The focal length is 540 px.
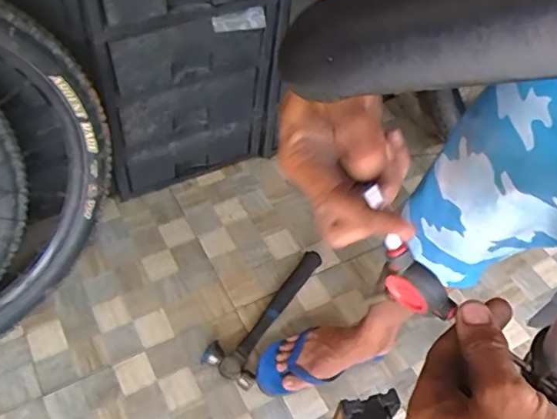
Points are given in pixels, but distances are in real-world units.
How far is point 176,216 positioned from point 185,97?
29.1cm

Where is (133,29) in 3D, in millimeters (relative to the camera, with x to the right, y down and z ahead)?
(-255, -315, 944)

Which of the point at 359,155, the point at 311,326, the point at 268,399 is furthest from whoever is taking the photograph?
the point at 311,326

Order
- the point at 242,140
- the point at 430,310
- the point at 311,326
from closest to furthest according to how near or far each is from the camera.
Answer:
the point at 430,310
the point at 311,326
the point at 242,140

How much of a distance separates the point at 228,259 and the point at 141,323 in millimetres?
235

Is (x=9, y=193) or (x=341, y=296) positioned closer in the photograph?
(x=9, y=193)

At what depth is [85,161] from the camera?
978 millimetres

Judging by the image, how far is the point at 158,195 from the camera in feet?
4.20

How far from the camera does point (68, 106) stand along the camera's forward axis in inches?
34.79

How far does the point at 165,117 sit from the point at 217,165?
0.809ft

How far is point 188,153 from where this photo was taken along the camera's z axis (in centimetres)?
126.6

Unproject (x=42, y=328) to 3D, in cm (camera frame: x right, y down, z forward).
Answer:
(-46.3, 23.4, 104.9)

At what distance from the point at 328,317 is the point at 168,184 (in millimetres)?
495

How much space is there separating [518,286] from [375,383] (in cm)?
42.7

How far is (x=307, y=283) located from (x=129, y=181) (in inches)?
18.07

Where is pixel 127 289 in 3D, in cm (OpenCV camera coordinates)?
(-31.6, 16.8, 112.2)

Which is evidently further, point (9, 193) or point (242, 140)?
point (242, 140)

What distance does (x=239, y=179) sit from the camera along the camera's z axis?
1.36 m

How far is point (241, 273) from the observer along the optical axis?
1186 millimetres

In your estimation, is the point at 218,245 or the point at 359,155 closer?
the point at 359,155

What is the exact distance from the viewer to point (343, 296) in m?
1.17

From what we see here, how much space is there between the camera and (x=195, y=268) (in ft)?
3.86

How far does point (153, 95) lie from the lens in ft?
3.50
